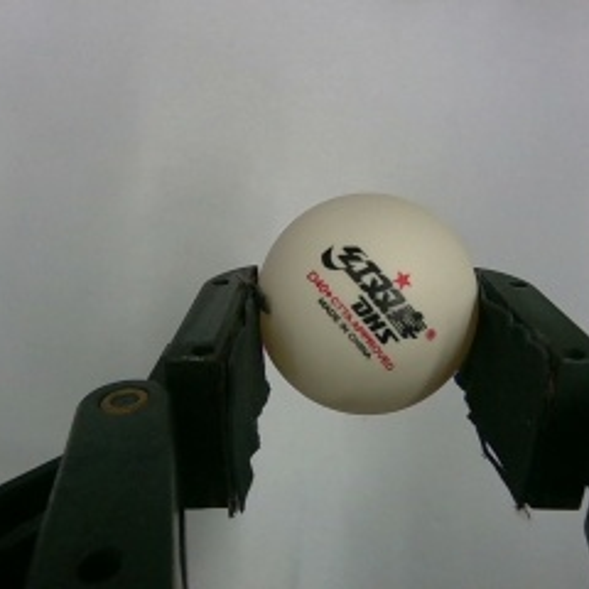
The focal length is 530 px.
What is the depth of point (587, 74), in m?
0.244
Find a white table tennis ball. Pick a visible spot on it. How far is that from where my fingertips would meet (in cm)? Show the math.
Where the fingertips would meet: pixel (359, 330), depth ≈ 11.4 cm
White table tennis ball: pixel (381, 349), depth ≈ 8.7 cm
Forward = object depth - fingertip depth = 8.7 - 11.4 = -2.7 cm
Right of the fingertips ≈ 0.1 cm
Down from the fingertips ≈ 0.1 cm
Straight-line distance = √(forward² + right² + down²) = √((-2.7)² + 0.1² + 0.1²) = 2.7 cm
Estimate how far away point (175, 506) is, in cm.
5.5
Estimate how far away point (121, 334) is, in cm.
20.8
